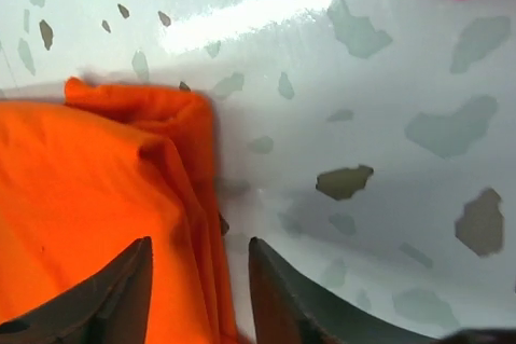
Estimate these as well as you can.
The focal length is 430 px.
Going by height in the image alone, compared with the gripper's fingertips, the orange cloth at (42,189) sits higher.
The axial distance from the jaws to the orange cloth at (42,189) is 44 millimetres.
